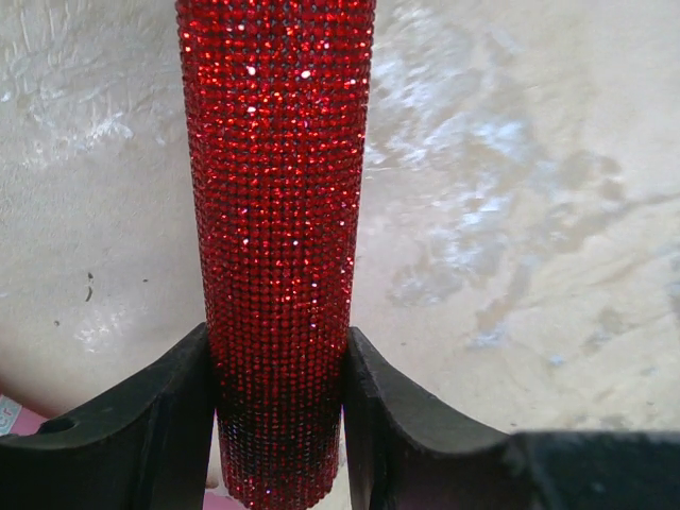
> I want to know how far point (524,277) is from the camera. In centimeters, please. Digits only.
23.5
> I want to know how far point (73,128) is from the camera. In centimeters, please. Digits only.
15.9
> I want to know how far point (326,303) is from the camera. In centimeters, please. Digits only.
10.1
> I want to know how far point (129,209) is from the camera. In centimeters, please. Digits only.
17.4
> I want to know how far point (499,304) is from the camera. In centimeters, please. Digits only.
23.7
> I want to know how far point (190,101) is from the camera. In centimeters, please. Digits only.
8.4
